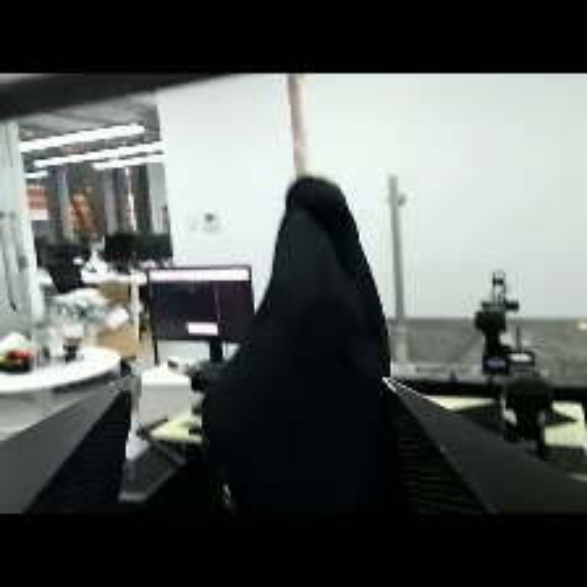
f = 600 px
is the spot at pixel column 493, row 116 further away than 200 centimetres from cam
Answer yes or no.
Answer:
Yes
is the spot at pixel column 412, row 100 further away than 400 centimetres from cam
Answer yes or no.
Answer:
No
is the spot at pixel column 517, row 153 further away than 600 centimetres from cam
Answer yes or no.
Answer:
No
